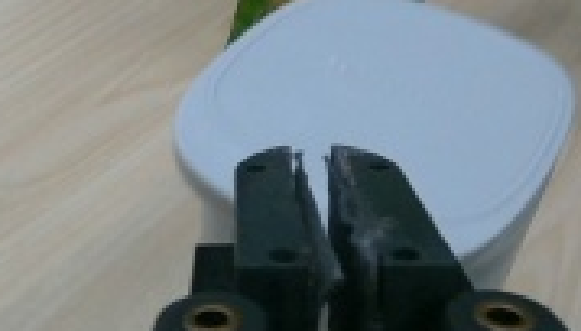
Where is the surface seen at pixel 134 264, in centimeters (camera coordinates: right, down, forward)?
(-5.8, 3.7, 26.0)

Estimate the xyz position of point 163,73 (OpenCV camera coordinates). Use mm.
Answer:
(-63, -46, 347)

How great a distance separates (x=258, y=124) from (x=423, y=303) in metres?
0.074

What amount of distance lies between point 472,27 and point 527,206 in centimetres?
5.7

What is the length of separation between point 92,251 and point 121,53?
5.16 inches

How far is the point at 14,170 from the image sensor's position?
0.951ft

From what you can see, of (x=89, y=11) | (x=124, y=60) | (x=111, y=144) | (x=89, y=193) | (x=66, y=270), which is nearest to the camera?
(x=66, y=270)

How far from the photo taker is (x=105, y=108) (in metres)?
0.324

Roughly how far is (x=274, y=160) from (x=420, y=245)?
0.112ft

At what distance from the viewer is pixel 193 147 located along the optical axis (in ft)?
0.427

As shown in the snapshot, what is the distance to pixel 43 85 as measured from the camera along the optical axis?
0.333 m

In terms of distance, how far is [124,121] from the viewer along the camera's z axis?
0.317 m

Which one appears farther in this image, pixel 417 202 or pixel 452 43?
pixel 452 43

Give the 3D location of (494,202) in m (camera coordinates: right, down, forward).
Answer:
(0.038, 0.007, 0.134)

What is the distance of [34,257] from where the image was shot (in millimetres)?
257

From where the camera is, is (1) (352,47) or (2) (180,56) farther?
(2) (180,56)

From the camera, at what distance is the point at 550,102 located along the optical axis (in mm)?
156

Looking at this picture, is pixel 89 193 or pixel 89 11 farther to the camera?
pixel 89 11

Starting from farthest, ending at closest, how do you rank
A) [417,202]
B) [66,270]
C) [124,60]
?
[124,60] → [66,270] → [417,202]

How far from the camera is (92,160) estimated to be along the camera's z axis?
0.298 metres

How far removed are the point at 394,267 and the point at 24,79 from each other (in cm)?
29.9

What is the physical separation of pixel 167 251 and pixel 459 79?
144 mm

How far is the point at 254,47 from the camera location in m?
0.164
